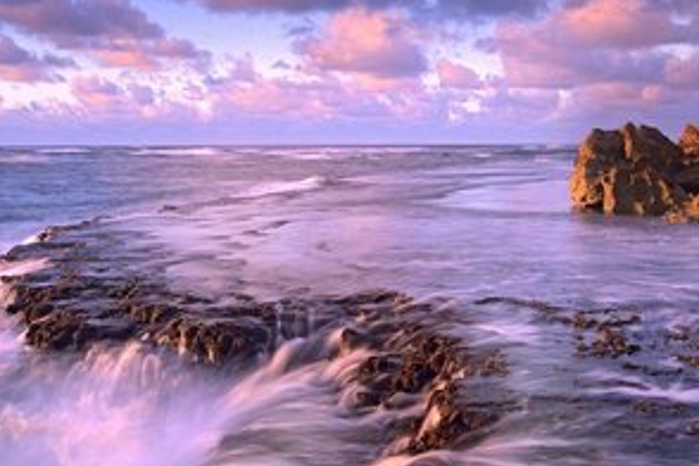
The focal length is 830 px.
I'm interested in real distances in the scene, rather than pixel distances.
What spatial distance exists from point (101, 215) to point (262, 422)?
22908mm

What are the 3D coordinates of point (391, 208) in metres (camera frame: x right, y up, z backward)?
(1.47, 0.86, -28.38)

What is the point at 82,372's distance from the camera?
10615mm

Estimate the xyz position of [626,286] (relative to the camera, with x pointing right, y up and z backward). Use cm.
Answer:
(435, -84, -1268)

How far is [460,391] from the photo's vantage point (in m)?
7.62

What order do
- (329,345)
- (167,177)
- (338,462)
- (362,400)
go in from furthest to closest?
1. (167,177)
2. (329,345)
3. (362,400)
4. (338,462)

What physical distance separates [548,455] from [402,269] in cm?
884

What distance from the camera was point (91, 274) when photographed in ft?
50.9

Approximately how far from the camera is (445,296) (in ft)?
39.8

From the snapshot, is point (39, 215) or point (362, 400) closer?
point (362, 400)

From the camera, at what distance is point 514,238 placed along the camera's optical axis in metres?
19.1

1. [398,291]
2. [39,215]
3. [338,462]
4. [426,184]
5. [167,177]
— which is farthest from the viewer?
[167,177]

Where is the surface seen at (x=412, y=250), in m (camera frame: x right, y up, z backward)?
(1.34, -0.37, -17.29)

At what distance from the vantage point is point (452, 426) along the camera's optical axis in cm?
683

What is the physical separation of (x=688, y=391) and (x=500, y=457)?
7.88ft

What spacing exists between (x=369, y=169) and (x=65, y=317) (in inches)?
2102

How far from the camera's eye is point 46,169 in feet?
238

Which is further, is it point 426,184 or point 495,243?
point 426,184

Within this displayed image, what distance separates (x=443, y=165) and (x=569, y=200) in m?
43.4

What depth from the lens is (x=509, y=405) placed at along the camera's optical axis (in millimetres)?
7150

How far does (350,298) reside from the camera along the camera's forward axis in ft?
40.2

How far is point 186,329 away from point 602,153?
19761mm

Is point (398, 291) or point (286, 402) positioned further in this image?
point (398, 291)
